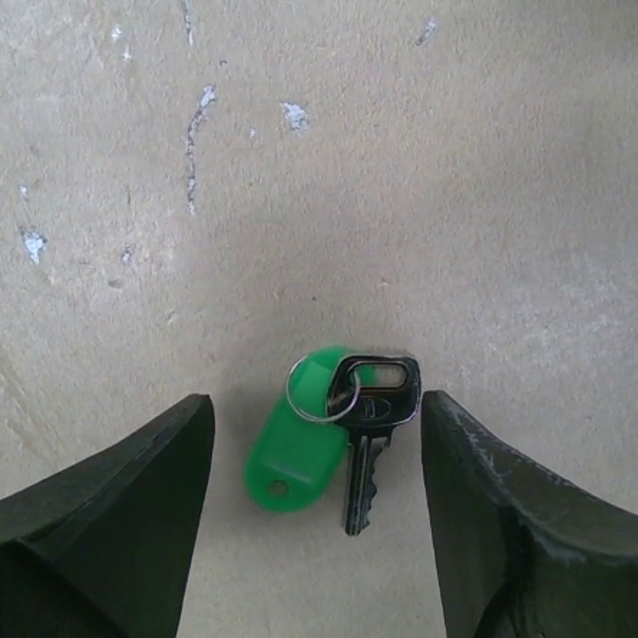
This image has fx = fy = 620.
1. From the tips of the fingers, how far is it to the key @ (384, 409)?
About 2.0 cm.
